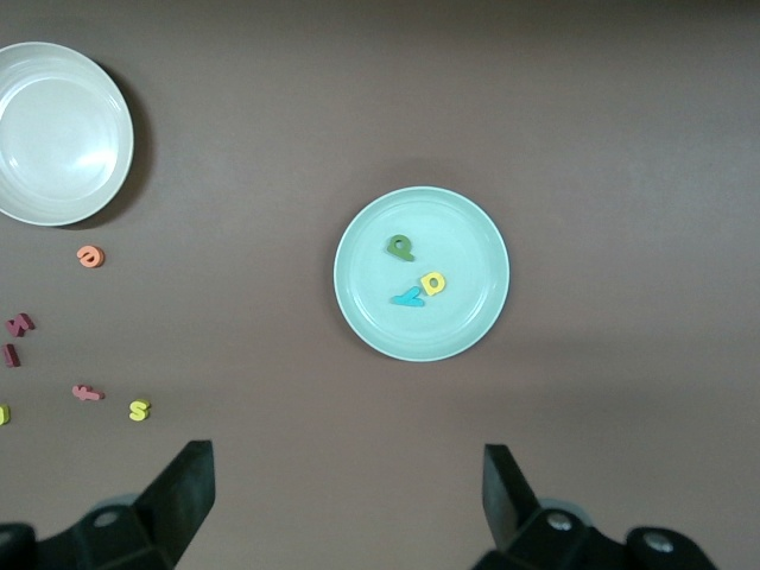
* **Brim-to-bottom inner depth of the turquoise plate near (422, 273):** 0.02 m
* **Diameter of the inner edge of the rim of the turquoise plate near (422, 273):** 0.19 m
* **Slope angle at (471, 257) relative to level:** 6°
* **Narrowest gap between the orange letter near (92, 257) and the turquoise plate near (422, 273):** 0.28 m
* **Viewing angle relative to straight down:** 6°
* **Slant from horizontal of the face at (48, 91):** 3°
